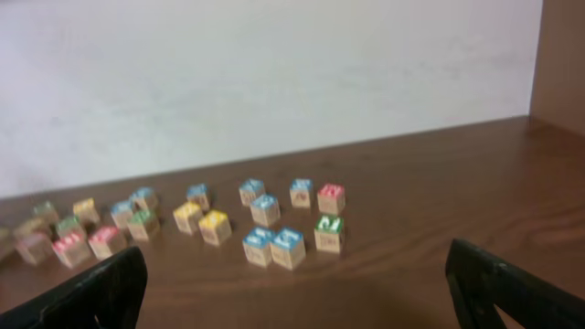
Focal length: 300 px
What direction, left or right, puts the gripper in line with the green block near x=330, y=224?
Options: right | left
right
How much reach is still needed along the approach axis to get level with the red-lettered wooden cube near x=332, y=193?
Options: 3.8 cm | 14.7 cm | 29.0 cm | 7.5 cm
29.0 cm
How much farther forward along the approach axis is the green block near x=330, y=224 than the fingertips?
Options: 22.4 cm | 12.2 cm
22.4 cm
Is the red-lettered wooden cube near x=332, y=193 on the left or right of the gripper as seen in the photo?
Options: right | left
right
How far does the hand have to reach forward to get level with the yellow-topped cube near x=214, y=227?
Options: 50.5 cm | 24.6 cm | 12.0 cm
24.6 cm
Does reaching the yellow-topped cube near x=214, y=227 mean moving the hand left or right?
Options: left | right
left
